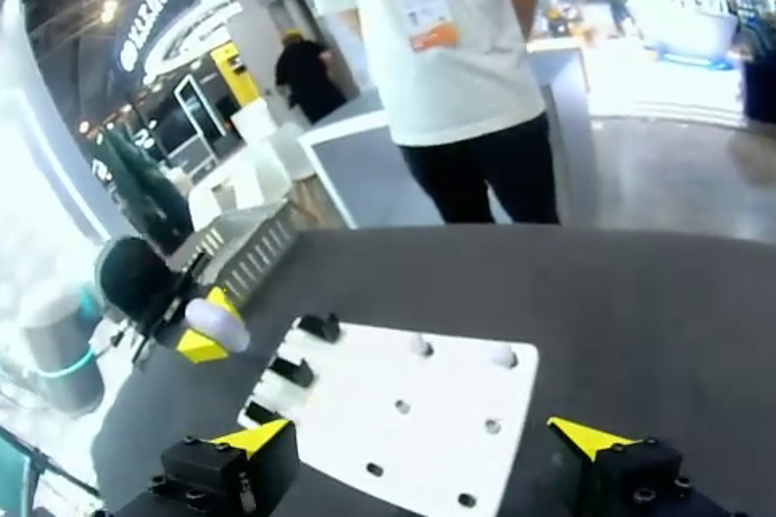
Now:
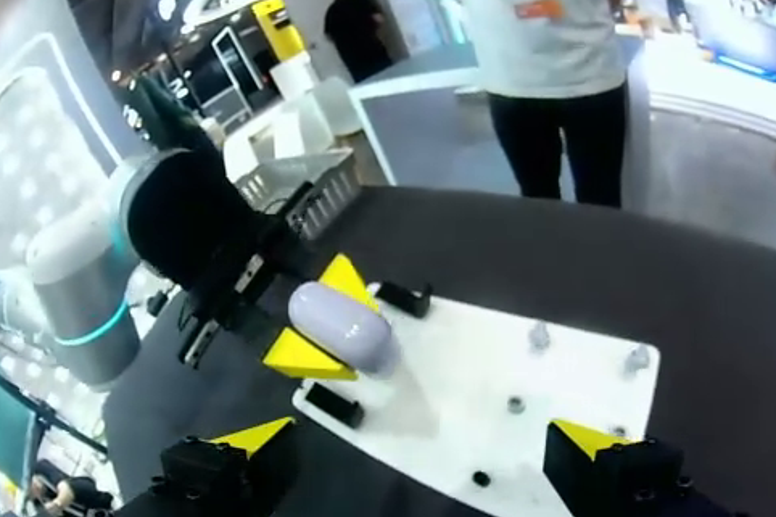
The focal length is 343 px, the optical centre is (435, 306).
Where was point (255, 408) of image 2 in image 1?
[211, 429]
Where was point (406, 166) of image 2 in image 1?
[362, 206]
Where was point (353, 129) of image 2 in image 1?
[308, 174]
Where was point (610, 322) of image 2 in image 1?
[490, 328]
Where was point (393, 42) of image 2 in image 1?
[344, 81]
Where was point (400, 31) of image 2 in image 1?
[349, 70]
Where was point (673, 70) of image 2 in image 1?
[618, 75]
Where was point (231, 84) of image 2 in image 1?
[195, 132]
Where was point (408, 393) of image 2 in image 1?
[320, 405]
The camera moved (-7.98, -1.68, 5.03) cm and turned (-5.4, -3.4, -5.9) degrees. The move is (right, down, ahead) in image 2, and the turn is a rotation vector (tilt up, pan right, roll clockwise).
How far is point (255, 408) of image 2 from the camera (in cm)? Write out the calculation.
In image 1: (211, 429)
Lens distortion: too large to triangulate
Estimated depth: about 32.0 cm
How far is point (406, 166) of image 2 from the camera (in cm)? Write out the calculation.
In image 1: (362, 206)
Lens distortion: too large to triangulate
Estimated depth: about 170.7 cm
